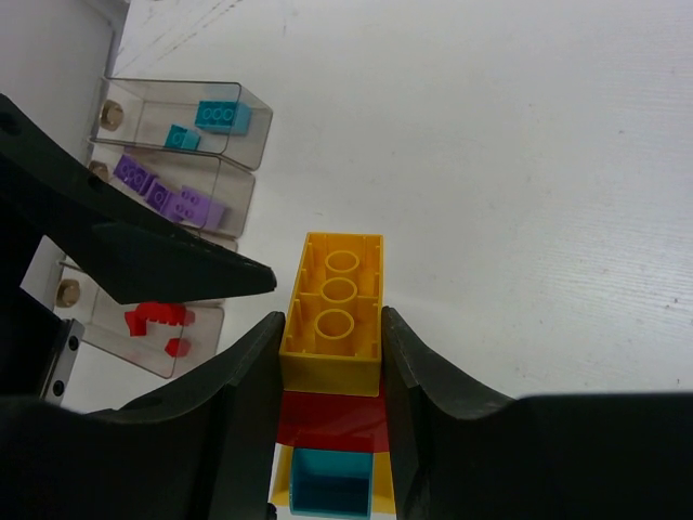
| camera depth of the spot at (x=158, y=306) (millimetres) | 486 |
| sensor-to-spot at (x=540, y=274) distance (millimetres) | 356 |
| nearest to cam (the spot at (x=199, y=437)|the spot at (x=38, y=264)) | spot at (x=199, y=437) |
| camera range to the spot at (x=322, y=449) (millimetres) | 162 |
